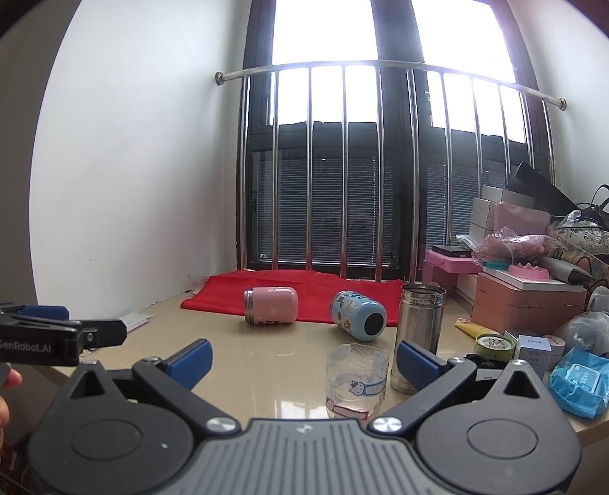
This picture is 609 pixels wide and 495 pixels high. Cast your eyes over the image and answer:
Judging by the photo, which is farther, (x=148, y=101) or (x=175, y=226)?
(x=175, y=226)

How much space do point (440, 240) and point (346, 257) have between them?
0.38 metres

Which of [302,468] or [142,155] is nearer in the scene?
[302,468]

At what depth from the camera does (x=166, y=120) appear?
0.69 metres

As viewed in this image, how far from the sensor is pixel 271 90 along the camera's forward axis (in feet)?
3.28

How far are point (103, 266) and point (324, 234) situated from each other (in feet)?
2.51

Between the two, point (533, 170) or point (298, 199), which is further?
point (298, 199)

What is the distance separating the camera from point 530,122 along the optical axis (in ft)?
2.56

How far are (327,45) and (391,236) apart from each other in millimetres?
928

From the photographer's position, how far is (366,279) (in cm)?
104.5

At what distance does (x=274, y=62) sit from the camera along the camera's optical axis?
1.03 m

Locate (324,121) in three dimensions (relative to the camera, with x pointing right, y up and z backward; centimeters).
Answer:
(6.2, 58.3, -96.8)

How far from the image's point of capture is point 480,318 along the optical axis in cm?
55.2

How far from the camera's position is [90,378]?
6.6 centimetres

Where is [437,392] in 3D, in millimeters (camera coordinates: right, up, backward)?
(37, -33, -70)

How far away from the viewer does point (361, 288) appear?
876mm

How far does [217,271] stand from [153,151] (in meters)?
0.58
